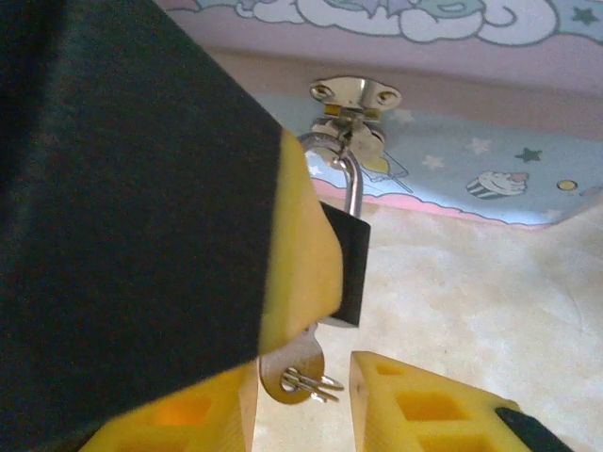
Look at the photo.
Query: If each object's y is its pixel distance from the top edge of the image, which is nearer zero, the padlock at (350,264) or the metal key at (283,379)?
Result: The padlock.
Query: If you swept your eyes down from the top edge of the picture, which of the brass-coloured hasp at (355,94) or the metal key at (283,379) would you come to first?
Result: The brass-coloured hasp.
